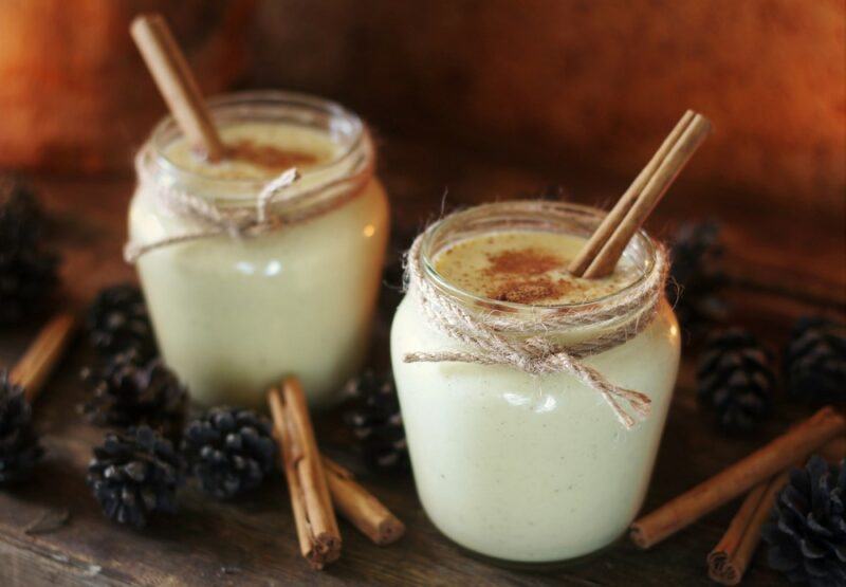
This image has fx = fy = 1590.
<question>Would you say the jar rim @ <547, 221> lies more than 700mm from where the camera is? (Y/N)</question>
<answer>N</answer>
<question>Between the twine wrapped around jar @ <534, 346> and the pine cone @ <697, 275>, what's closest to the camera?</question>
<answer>The twine wrapped around jar</answer>
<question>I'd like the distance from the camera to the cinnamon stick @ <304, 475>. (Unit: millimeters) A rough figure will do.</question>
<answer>Approximately 467mm</answer>
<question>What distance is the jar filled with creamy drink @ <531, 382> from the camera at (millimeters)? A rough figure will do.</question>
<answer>Approximately 411mm</answer>
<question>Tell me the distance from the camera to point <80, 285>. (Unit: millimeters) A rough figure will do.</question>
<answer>Approximately 580mm</answer>
